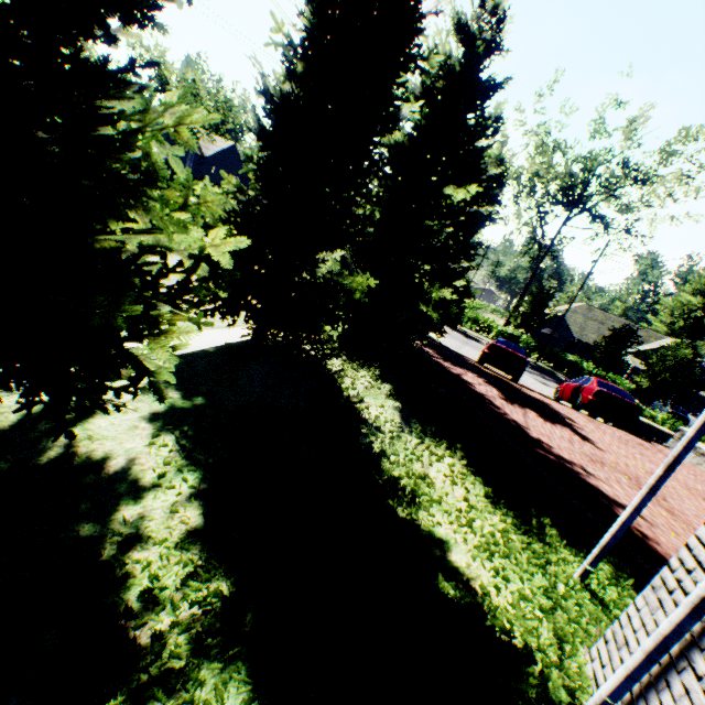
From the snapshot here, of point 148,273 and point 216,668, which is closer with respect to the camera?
point 216,668

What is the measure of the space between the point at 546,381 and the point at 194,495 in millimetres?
28132

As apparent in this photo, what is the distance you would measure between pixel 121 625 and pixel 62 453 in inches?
87.5

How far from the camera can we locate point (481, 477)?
233 inches

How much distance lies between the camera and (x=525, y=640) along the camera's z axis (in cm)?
322

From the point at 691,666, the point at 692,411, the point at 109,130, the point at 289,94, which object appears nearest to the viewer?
the point at 691,666

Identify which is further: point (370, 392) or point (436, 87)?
point (436, 87)

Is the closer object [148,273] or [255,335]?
[148,273]

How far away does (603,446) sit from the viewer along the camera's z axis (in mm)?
9688

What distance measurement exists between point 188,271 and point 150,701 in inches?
132

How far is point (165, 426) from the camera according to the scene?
4848 millimetres

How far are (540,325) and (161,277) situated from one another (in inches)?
1384

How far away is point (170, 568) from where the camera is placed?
310 centimetres

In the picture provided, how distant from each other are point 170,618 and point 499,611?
297 cm

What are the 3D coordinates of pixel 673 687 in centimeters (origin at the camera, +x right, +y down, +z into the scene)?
(218, 227, 239)

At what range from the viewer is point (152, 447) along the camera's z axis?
444cm

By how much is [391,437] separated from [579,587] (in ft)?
10.5

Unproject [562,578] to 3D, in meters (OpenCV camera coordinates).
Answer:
(2.49, 2.69, 4.18)

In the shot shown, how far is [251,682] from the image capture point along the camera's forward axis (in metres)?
2.48

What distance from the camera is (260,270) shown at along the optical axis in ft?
23.9

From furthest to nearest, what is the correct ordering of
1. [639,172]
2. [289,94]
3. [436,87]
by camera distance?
1. [639,172]
2. [436,87]
3. [289,94]

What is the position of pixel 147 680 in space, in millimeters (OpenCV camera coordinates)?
(-1397, 2228, 2396)

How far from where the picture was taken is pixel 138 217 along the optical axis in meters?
3.32
